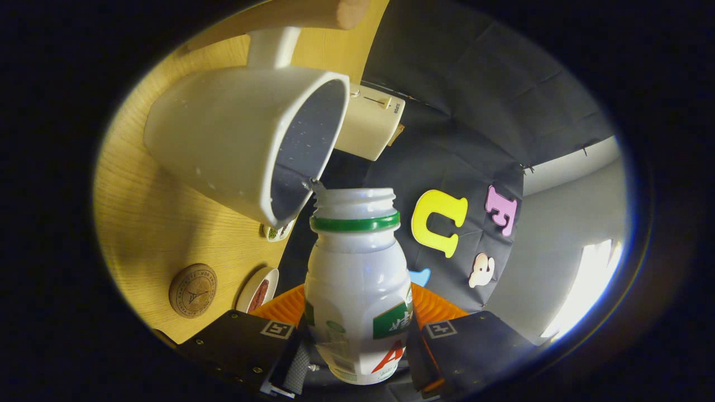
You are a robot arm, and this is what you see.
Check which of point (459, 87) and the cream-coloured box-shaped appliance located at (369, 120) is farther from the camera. point (459, 87)
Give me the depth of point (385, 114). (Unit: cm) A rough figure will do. 32cm
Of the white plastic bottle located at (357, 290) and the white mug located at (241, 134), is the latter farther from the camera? nope
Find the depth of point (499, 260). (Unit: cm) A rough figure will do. 78cm
